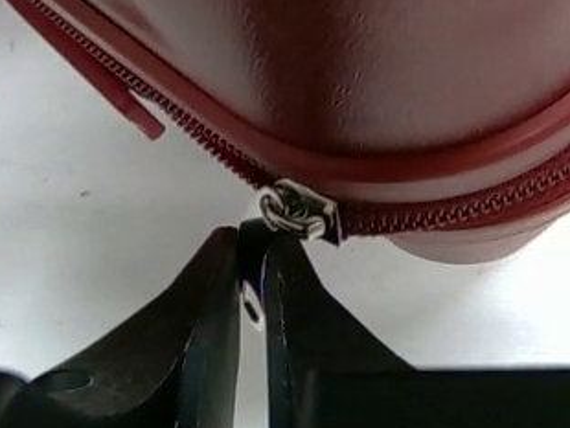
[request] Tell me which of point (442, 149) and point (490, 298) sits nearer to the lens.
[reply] point (442, 149)
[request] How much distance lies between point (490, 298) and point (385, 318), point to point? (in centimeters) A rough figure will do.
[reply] 3
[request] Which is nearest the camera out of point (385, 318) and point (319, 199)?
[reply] point (319, 199)
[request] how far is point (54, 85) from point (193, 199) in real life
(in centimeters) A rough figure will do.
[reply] 8
